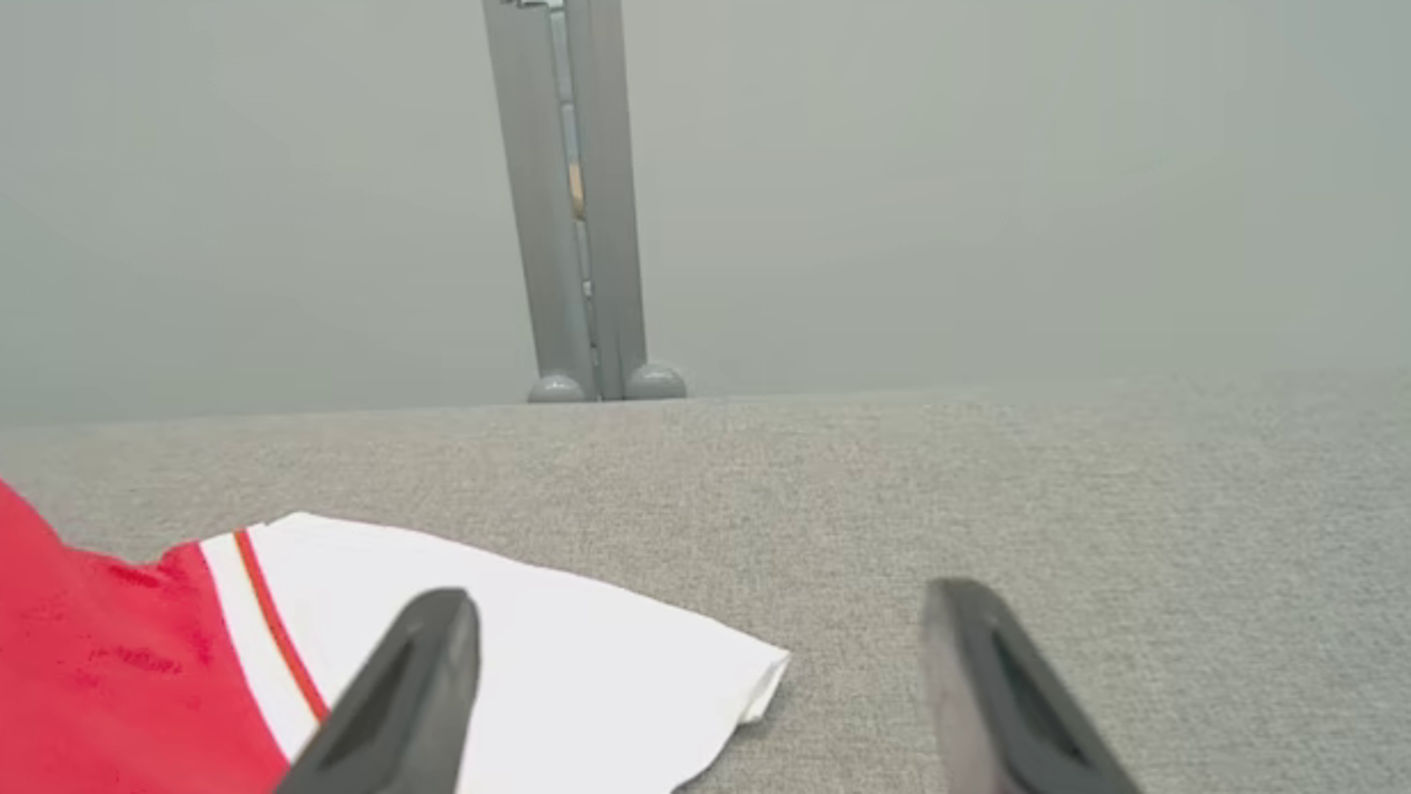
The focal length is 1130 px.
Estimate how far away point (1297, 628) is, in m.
0.286
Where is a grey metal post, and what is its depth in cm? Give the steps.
Location: (559, 53)
Opposite edges: (492, 62), (623, 46)
Size in the image = √((623 - 492)² + (62 - 46)²) = 132 px
Actual size ≈ 7.6 cm
Distance from the camera = focal length · actual size / size in the image = 1130 · 7.6 / 132 = 65.1 cm
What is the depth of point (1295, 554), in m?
0.315
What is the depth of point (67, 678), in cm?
24.3
